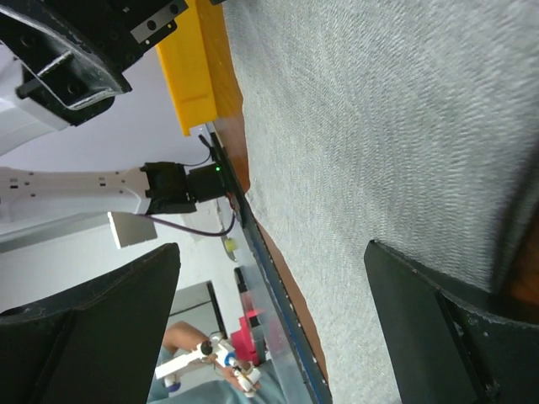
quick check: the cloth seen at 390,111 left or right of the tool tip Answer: right
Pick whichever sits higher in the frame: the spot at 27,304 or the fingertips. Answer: the fingertips
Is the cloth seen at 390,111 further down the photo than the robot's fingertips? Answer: no
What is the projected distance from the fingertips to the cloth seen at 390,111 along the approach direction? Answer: 1.4 cm
